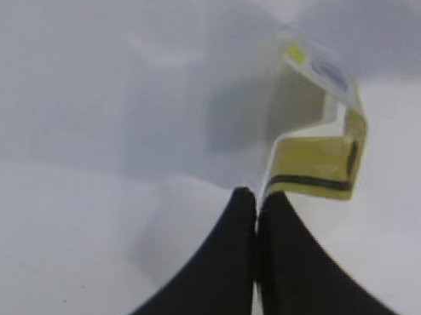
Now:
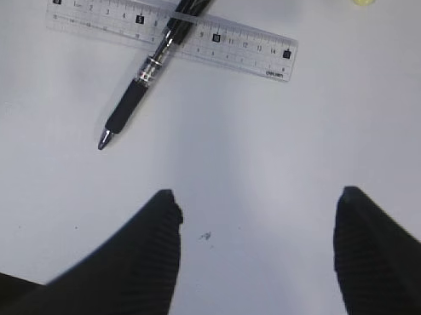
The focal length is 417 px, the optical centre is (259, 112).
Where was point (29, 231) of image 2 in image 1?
out of view
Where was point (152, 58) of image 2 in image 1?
out of view
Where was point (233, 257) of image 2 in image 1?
out of view
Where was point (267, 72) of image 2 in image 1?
out of view
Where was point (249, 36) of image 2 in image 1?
out of view
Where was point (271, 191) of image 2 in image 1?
out of view
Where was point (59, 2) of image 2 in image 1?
out of view
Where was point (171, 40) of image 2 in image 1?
out of view
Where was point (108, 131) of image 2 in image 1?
out of view
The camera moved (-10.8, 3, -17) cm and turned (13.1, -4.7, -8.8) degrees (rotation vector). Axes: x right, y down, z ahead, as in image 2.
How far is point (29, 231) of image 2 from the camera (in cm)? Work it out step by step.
In image 1: out of view, so can't triangulate
Depth ~ 30.4 cm
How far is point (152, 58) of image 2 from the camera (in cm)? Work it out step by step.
In image 1: out of view, so can't triangulate
Depth ~ 28.0 cm
